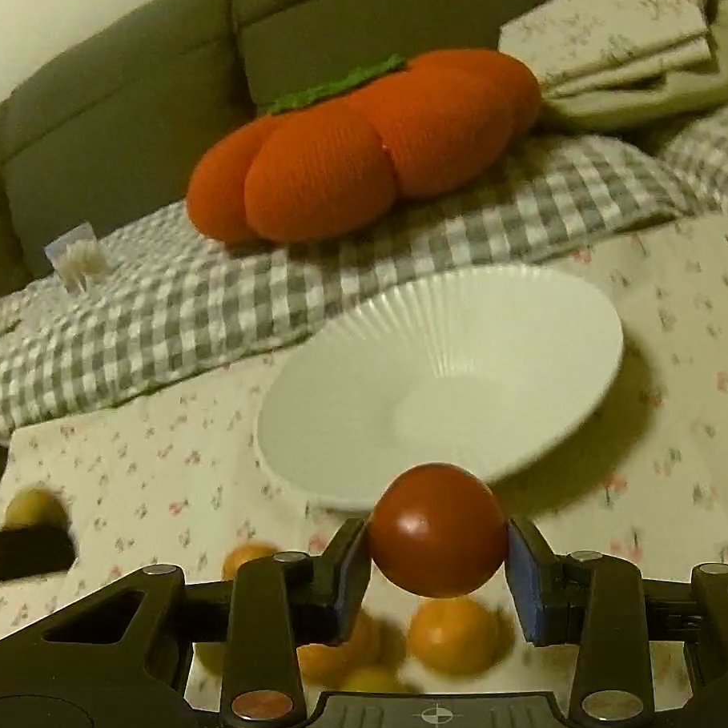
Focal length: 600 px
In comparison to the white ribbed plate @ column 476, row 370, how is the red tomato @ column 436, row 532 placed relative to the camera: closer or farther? Closer.
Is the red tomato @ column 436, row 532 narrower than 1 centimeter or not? No.
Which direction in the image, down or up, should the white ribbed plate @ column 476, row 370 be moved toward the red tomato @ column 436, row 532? Down.
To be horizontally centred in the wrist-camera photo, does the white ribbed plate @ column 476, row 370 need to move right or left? Left.
